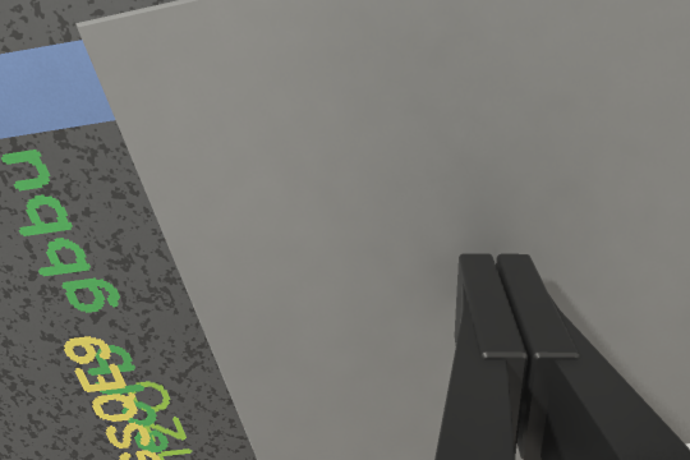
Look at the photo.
up or down in the picture so the gripper points at the box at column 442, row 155
=> up
Gripper pointing at the point at column 398, row 424 with under 1 inch of offset from its axis? Return a boolean.
=> false
Do we move right or left to line up with the box?
=> left
